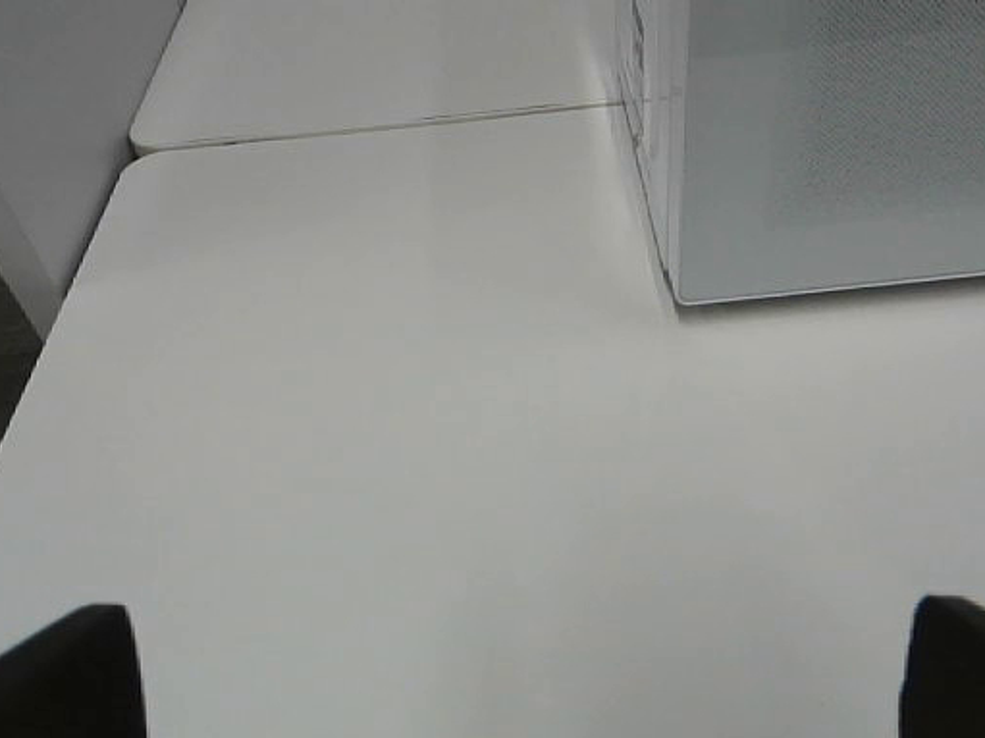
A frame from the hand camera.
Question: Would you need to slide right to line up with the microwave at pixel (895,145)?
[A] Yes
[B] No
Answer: A

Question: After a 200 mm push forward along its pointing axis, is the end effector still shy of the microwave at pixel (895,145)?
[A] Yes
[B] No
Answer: A

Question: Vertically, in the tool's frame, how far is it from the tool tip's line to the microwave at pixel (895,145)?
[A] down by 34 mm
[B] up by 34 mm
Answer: B

